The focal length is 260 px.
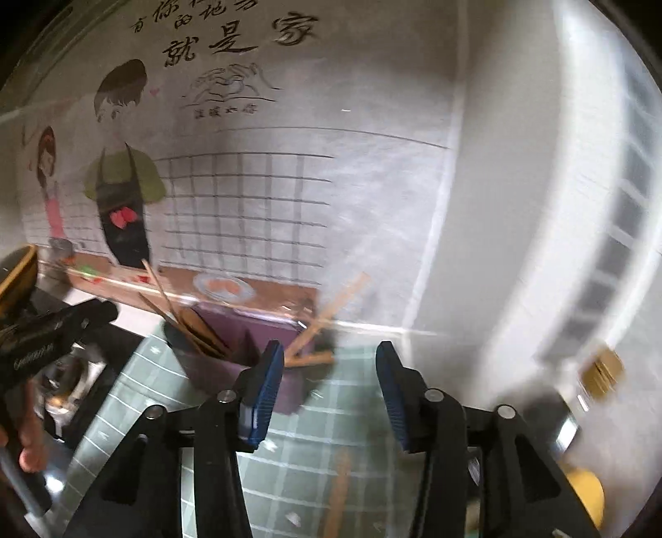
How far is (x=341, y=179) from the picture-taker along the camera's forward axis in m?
0.294

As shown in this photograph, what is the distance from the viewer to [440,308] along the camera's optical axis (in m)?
0.275

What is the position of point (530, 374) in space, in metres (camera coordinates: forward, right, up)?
(0.167, 0.183, -0.086)

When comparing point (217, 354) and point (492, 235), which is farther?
point (217, 354)

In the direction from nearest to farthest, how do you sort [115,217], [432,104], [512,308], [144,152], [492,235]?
[512,308] < [492,235] < [432,104] < [144,152] < [115,217]

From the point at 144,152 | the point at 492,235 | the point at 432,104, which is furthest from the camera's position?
the point at 144,152

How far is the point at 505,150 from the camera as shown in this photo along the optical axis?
0.481 ft

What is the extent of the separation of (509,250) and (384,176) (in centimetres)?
18.4

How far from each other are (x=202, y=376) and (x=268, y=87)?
0.382 meters

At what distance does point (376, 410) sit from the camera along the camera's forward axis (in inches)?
12.55

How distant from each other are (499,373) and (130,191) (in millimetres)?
562

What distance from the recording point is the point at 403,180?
28.4cm

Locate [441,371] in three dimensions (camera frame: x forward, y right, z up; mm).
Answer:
(238, 118, -95)

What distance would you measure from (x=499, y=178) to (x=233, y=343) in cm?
38.2

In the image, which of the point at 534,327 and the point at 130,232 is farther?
the point at 130,232

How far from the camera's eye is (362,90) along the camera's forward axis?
0.231 metres

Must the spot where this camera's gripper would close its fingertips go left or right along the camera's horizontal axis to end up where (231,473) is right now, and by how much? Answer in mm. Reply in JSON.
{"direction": "left", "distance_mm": 25}

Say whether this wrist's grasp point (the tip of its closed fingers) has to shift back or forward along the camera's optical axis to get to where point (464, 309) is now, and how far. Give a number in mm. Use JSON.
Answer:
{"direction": "forward", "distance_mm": 84}

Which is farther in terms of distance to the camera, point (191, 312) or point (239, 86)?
point (191, 312)

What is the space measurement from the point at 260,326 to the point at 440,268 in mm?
244

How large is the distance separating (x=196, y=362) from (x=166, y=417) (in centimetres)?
25.3

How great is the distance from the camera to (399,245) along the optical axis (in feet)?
1.084

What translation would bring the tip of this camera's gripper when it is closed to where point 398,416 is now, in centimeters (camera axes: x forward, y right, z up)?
(-5.6, 2.1, -0.8)

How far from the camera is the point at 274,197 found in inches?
12.36

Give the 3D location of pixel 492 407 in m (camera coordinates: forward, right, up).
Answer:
(0.196, 0.165, -0.128)

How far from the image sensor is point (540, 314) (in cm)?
13.4

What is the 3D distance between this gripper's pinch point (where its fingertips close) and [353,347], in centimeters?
29.8
